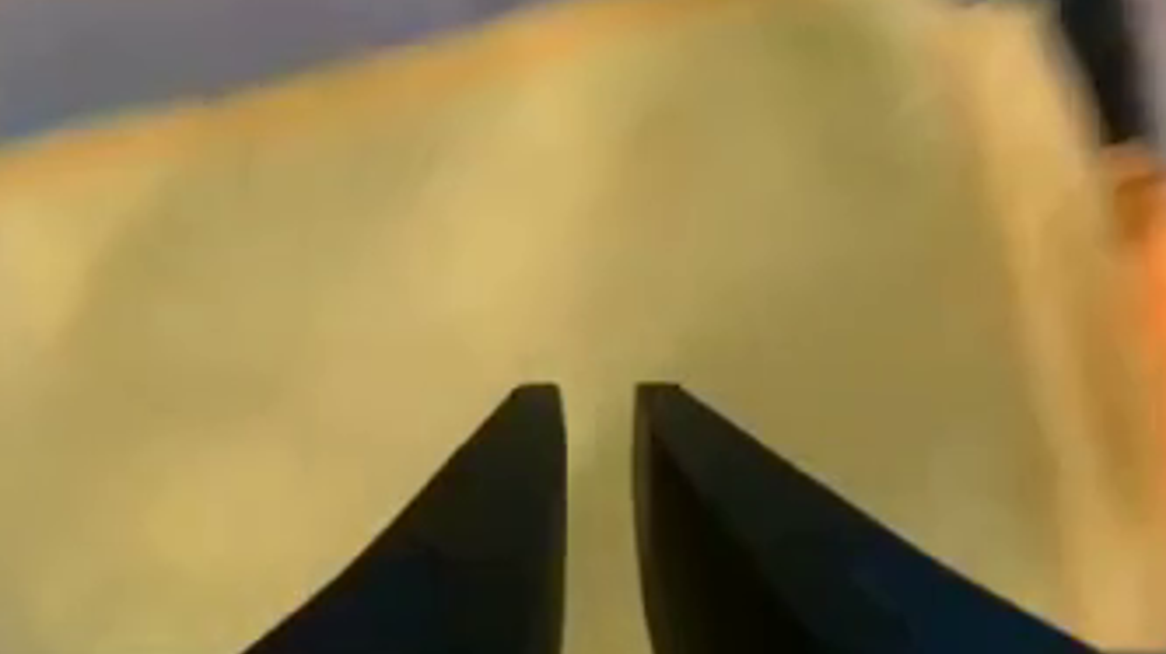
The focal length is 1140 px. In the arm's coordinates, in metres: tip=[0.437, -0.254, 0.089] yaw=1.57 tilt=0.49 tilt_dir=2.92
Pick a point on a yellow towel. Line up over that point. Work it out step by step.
Yellow towel: pixel (418, 309)
Where the gripper would land: (488, 407)
Error right in the picture ~ -0.013 m
Error up in the picture ~ 0.016 m
Picture right, in the arm's axes = (cos(yaw), sin(yaw)) = (cos(1.57), sin(1.57)) = (0.001, 1.000)
Picture up, in the arm's axes = (-sin(yaw), cos(yaw)) = (-1.000, 0.001)
Move = error right * picture right + error up * picture up = -0.013 * (0.001, 1.000) + 0.016 * (-1.000, 0.001) = (-0.016, -0.013) m
Target = tip + move = (0.437, -0.254) + (-0.016, -0.013) = (0.421, -0.267) m
Distance to move = sqrt((-0.016)**2 + (-0.013)**2) = 0.021 m
Lined up already (within 0.02 m)? 0.021 >= 0.02, so no
